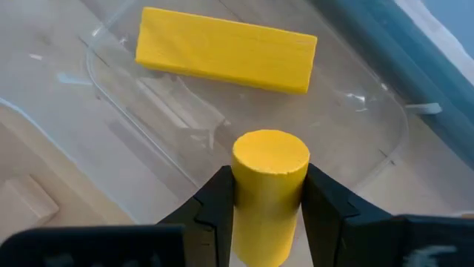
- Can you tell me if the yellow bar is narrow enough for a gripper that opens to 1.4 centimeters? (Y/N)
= N
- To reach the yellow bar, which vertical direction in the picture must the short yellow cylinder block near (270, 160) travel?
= up
